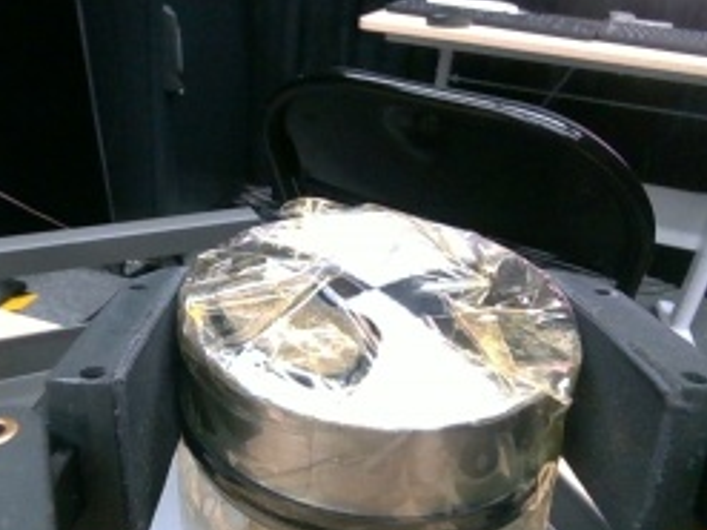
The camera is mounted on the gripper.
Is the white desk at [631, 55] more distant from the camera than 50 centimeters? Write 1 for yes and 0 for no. 1
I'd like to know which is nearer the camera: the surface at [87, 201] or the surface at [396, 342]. surface at [396, 342]
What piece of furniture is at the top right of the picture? A desk
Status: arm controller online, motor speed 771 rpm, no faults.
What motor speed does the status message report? 771 rpm
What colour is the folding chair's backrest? Black
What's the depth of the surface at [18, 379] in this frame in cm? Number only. 26.1
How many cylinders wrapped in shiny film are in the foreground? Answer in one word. One
